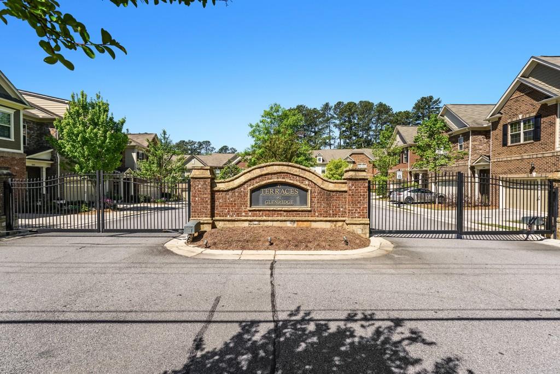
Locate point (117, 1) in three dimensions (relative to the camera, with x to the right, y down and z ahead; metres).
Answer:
(-1.29, -1.48, 2.38)

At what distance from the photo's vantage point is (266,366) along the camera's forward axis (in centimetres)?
331

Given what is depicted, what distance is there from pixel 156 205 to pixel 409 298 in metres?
28.0

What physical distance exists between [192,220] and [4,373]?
733cm

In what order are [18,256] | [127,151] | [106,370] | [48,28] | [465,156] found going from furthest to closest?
[127,151], [465,156], [18,256], [106,370], [48,28]

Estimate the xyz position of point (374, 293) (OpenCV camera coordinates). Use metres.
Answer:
(1.73, 1.96, 5.48)

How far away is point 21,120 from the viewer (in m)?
20.1

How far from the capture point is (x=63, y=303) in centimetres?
496

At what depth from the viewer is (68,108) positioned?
21766mm

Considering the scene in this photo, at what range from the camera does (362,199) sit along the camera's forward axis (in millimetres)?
10367

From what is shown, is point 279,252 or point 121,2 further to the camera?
point 279,252

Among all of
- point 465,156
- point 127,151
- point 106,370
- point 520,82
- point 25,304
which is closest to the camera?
point 106,370

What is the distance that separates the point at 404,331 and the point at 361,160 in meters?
57.8

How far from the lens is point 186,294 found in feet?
17.7

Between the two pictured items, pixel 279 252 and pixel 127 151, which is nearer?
pixel 279 252

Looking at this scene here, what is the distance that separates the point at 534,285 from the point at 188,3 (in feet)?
25.1

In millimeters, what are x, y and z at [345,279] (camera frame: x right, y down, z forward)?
(1370, 1938, 6258)

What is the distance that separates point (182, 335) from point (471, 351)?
3618 mm

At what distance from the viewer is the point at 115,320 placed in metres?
4.38

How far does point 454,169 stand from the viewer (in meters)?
28.1

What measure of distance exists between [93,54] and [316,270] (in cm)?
586

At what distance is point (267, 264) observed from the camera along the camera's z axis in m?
7.39
